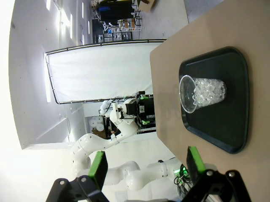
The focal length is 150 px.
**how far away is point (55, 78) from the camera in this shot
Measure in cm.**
214 cm

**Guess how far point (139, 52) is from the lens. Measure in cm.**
209 cm

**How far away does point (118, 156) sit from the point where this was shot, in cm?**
129 cm

